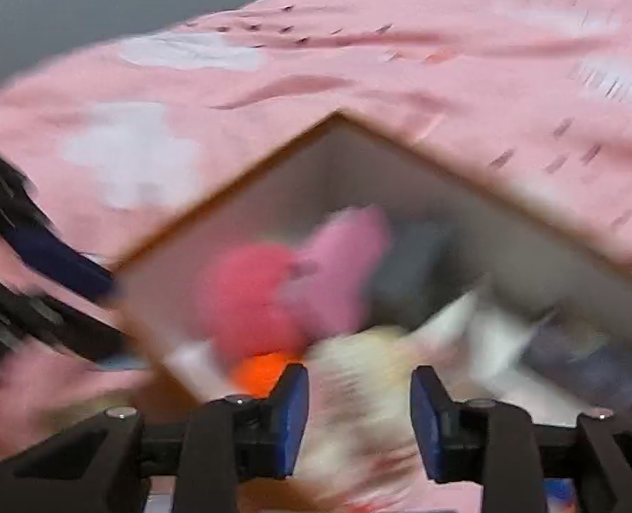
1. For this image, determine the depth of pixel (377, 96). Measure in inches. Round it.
20 inches
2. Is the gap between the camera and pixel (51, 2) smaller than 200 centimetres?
Yep
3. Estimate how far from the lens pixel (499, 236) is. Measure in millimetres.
335 millimetres
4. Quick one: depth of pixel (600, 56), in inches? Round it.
24 inches
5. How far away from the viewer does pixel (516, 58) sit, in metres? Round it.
0.64 metres
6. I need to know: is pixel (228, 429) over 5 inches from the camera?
Nope
